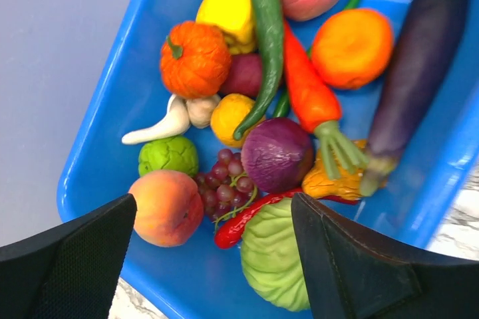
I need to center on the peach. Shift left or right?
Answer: left
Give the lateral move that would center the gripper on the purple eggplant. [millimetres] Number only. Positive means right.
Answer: 181
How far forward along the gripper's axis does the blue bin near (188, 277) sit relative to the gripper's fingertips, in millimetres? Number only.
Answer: 10
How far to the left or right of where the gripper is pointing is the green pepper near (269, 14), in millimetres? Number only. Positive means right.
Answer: 49
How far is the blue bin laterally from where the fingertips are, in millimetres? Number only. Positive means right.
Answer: -29
